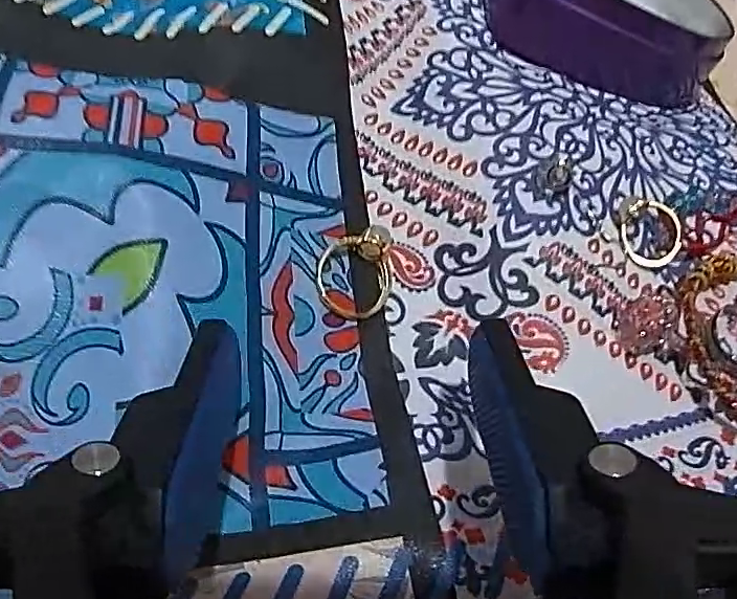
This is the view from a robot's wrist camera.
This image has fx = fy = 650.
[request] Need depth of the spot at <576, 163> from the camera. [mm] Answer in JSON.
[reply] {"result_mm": 180}
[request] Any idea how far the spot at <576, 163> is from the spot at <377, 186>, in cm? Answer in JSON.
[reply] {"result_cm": 6.0}
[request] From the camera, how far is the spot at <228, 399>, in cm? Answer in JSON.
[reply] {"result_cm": 11.4}
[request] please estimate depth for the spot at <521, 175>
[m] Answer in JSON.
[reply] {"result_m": 0.175}
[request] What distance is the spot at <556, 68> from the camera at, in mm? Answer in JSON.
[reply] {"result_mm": 202}
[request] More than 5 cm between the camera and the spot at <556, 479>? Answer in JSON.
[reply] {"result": true}
